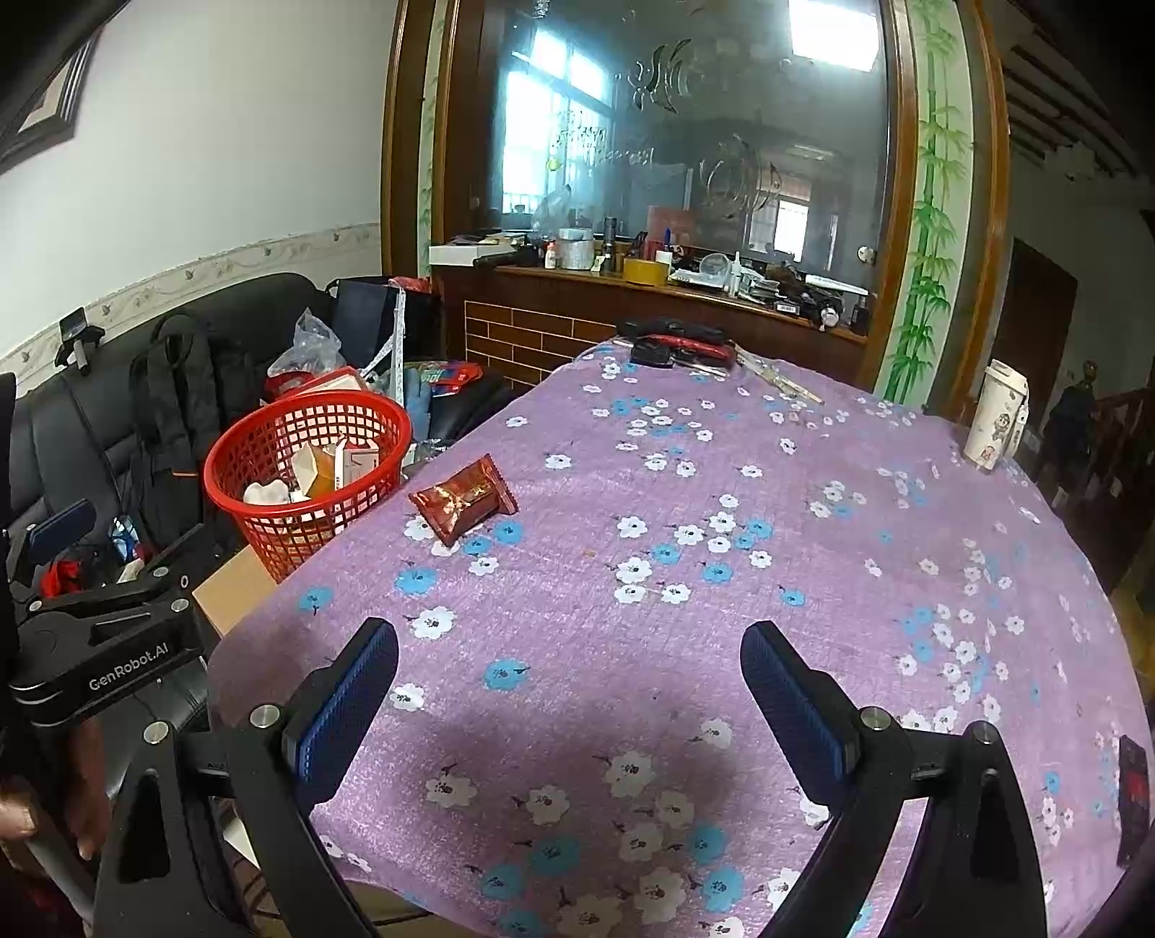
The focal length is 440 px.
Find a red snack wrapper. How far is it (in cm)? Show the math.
Position in the image: (455, 506)
Edges: (451, 477), (476, 525)
Size in the image = sqrt((476 - 451)^2 + (525 - 477)^2) = 54 px
Actual size: about 4.0 cm
Depth = focal length * actual size / size in the image = 440 * 4.0 / 54 = 32.6 cm
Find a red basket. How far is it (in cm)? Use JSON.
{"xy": [254, 451], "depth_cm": 38.0}
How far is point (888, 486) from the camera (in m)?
0.426
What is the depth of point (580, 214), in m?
1.065
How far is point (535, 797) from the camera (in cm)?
16.7
